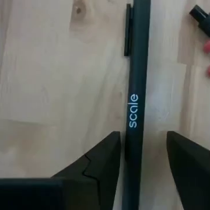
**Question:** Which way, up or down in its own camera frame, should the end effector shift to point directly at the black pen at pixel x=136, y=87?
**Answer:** In the picture, up.

